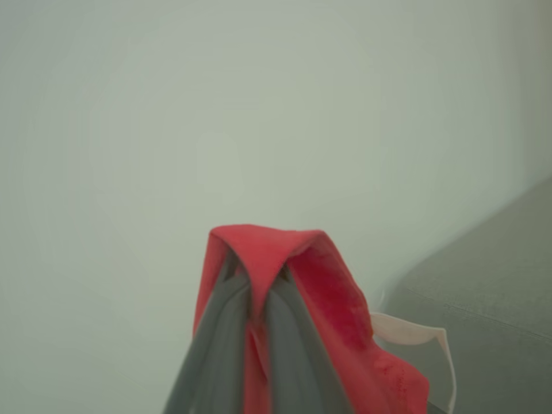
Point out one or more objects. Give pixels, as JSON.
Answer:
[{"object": "cloth", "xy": [333, 293]}]

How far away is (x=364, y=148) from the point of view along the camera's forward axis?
0.564 metres

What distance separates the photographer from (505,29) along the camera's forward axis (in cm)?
72.1

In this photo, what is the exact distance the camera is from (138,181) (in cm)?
39.0

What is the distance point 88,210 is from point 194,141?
0.580 feet

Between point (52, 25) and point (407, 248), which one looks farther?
point (407, 248)

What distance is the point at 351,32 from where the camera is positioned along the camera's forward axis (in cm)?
51.9

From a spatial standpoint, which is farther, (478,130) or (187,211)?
(478,130)

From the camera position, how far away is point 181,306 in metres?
0.429

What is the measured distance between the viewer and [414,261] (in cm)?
65.2

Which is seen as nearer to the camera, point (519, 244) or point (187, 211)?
point (187, 211)

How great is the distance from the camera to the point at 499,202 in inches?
30.50

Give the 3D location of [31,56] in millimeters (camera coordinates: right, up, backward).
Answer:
(-307, 189, -316)

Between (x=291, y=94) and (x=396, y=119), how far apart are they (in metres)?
0.250

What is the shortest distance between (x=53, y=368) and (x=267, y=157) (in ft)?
1.428

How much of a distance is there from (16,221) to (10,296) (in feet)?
0.321

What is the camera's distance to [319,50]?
1.624 ft

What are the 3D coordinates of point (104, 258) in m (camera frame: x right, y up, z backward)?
(-0.240, -0.073, -0.378)
